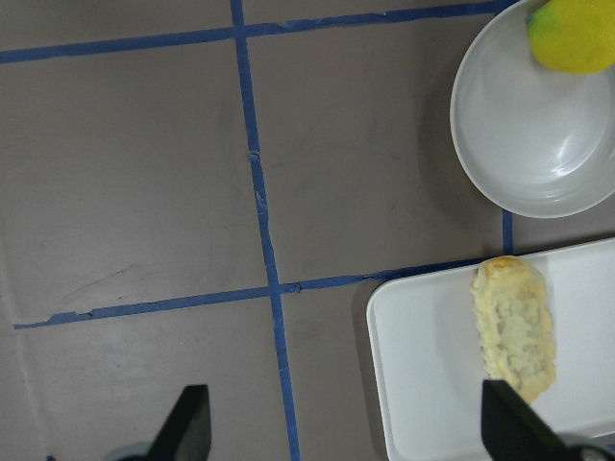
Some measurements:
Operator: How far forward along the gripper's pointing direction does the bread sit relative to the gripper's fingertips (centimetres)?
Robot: 25.3 cm
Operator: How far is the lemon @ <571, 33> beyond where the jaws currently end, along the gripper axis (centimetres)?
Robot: 22.3 cm
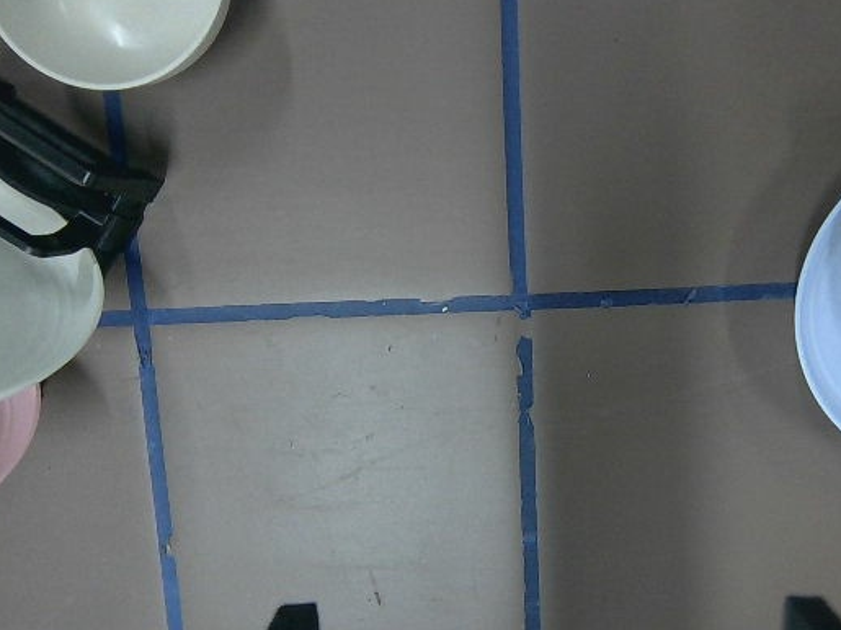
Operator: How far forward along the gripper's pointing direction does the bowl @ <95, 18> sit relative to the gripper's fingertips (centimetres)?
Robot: 30.6 cm
